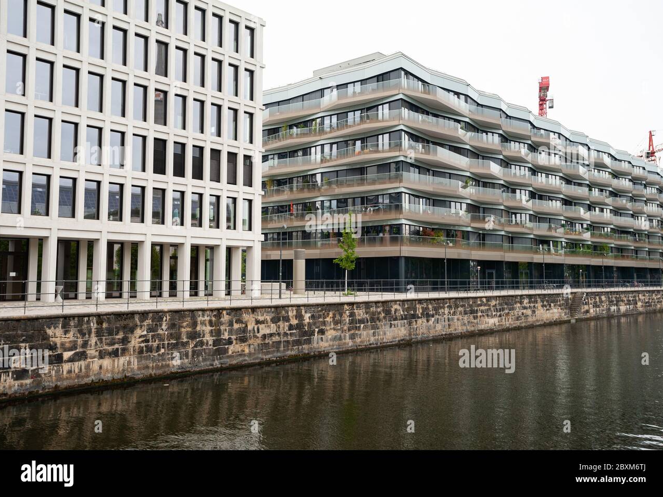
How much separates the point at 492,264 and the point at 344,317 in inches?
1225

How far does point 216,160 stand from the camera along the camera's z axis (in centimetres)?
3440

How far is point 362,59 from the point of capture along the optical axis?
2128 inches

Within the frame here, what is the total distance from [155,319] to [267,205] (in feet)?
112

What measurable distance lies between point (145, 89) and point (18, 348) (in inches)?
698

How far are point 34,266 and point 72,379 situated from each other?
11.2 m

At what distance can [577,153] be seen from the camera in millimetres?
71717

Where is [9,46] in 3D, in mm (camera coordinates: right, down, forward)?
(-14090, -8846, 25451)

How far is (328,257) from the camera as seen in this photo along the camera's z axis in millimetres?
49313

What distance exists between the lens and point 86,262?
29.4 meters

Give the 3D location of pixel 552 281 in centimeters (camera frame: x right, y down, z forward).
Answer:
(2426, 366, 6367)

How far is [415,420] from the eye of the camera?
15751 mm

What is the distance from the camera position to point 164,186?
3118 centimetres

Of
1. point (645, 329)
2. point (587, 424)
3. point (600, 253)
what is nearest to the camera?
point (587, 424)

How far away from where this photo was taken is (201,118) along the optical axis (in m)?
33.6

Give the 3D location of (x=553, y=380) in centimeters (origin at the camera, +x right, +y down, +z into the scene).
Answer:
(824, 492, 2154)

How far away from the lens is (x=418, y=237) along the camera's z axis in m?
46.0

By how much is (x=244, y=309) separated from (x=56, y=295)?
9550mm

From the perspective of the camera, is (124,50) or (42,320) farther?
(124,50)

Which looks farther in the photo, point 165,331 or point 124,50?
point 124,50

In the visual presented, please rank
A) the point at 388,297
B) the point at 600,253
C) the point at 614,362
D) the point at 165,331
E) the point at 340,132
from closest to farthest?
the point at 165,331 → the point at 614,362 → the point at 388,297 → the point at 340,132 → the point at 600,253

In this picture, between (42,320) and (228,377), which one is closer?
(42,320)

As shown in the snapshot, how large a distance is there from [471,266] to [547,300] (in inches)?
318
